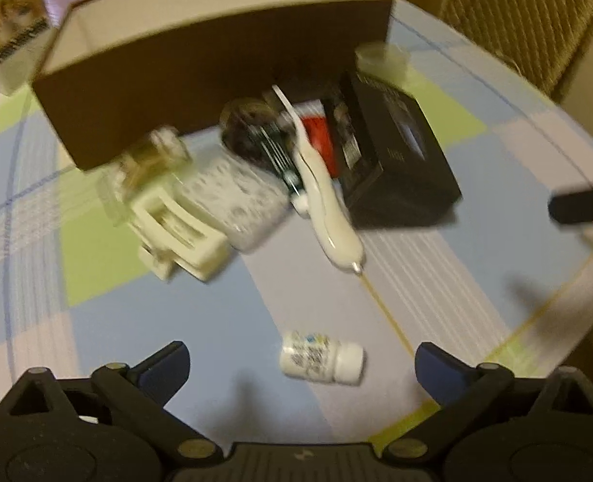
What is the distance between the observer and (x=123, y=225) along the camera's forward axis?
289mm

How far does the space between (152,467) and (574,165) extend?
18.21 inches

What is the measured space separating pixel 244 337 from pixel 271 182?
4.71 inches

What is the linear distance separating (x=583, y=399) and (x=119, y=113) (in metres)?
0.36

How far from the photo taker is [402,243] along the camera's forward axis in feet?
0.89

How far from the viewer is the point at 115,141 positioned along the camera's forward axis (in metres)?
0.30

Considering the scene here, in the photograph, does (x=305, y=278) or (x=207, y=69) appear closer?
(x=305, y=278)

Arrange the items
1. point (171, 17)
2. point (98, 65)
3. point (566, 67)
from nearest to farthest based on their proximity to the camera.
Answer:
1. point (98, 65)
2. point (171, 17)
3. point (566, 67)

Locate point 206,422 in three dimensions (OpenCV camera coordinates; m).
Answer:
(-0.058, 0.114, 0.203)

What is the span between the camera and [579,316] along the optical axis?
230mm

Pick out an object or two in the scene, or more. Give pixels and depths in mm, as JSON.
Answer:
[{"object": "small white pill bottle", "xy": [321, 358], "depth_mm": 200}]

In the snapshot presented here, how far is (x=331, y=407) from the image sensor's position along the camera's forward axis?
0.680ft

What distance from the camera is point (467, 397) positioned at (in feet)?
0.24

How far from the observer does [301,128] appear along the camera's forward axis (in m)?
0.29

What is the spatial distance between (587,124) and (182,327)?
1.49 meters

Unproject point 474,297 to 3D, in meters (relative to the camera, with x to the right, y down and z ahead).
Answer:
(0.133, 0.041, 0.244)

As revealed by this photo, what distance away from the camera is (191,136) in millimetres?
342

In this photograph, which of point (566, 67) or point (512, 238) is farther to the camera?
point (566, 67)
